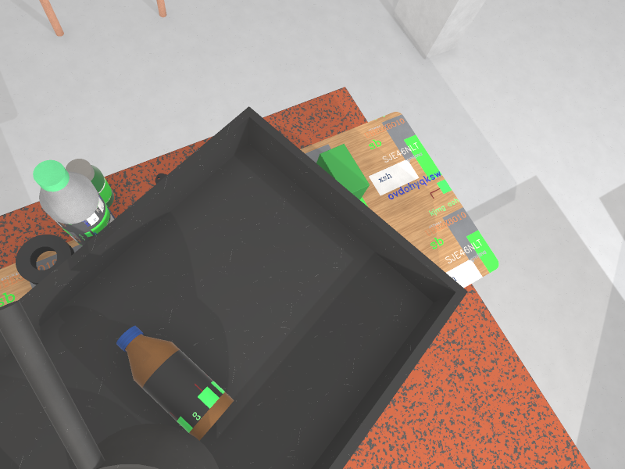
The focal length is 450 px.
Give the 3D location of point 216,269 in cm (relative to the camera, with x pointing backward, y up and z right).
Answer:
(-62.7, -4.9, -13.5)

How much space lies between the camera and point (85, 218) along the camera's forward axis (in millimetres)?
515

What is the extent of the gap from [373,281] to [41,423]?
18.06 inches

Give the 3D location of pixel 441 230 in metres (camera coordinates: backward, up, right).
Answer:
(-0.710, 0.006, 0.206)

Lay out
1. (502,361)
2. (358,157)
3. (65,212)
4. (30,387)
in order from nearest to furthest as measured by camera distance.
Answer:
(65,212) → (30,387) → (502,361) → (358,157)

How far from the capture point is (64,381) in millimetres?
550

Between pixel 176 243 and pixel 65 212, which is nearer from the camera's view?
pixel 65 212

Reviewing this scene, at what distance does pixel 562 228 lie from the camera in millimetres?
1726

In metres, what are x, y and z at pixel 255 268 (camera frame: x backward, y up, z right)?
(-0.637, -0.048, -0.082)

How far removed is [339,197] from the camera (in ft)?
2.056

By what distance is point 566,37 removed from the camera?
6.845 feet

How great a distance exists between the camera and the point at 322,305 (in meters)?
0.635

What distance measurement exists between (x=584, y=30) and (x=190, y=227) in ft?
7.547

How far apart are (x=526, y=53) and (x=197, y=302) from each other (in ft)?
6.598

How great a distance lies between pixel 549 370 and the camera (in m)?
1.524

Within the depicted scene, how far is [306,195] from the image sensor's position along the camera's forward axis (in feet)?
2.259

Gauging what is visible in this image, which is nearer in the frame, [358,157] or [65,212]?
[65,212]

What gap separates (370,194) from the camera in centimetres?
71.1

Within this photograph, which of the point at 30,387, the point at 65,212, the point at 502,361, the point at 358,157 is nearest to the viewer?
the point at 65,212

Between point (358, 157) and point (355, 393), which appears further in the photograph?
point (358, 157)

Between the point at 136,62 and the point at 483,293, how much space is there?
4.987 feet

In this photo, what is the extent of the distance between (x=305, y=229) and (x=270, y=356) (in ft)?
0.627

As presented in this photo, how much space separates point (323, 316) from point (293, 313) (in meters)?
0.043
